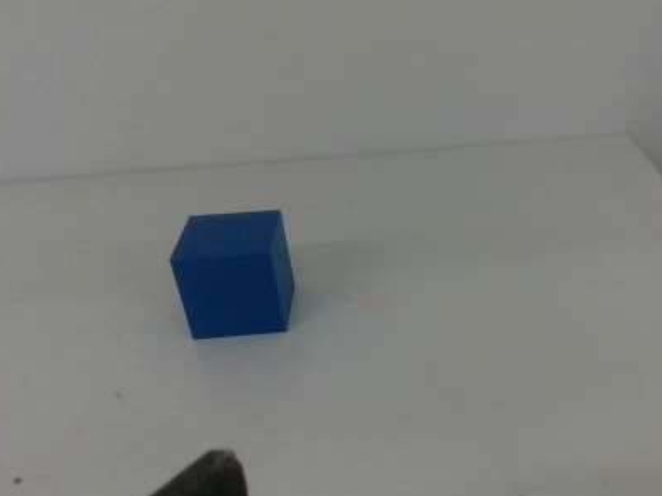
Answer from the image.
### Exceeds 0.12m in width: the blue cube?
No.

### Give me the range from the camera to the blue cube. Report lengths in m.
Approximately 0.390m.

